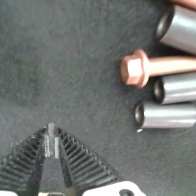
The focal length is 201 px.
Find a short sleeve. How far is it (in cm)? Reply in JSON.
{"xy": [166, 115], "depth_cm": 12.0}
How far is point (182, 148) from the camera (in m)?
0.148
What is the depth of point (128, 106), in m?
0.130
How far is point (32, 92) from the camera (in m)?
0.125
